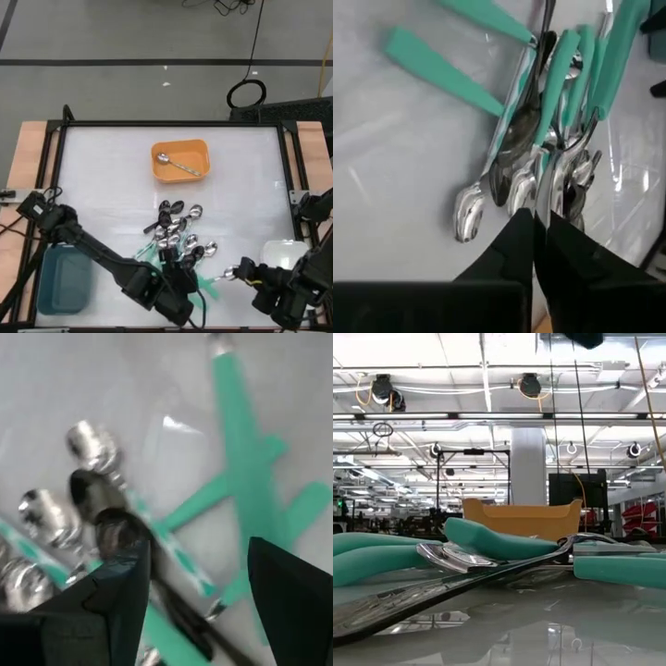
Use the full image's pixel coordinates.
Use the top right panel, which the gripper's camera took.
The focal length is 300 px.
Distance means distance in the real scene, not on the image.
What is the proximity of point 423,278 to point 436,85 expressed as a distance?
16.0 cm

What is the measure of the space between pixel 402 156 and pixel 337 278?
9.3 cm

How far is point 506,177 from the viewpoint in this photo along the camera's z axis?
28.2cm

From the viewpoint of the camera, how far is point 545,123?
11.40 inches

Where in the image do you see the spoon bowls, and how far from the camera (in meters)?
[470, 212], 0.252 meters

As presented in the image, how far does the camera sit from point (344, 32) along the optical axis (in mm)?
169

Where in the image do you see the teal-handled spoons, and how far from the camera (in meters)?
(524,193), 0.304 meters

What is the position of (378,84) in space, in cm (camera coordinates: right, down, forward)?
(-7.6, -5.2, 19.0)

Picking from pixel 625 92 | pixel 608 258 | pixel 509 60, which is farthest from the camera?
pixel 625 92

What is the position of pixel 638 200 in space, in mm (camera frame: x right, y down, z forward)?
(282, 68, 597)

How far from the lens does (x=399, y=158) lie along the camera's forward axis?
0.698 feet

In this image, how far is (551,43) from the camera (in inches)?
10.94

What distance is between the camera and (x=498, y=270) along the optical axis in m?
0.062

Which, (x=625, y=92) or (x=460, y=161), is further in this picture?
(x=625, y=92)

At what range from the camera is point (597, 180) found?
445 mm

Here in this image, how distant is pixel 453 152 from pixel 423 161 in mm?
28

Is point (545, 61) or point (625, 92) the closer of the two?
point (545, 61)

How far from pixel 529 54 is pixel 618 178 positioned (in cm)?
32.6

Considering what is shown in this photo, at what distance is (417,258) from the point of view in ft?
0.806
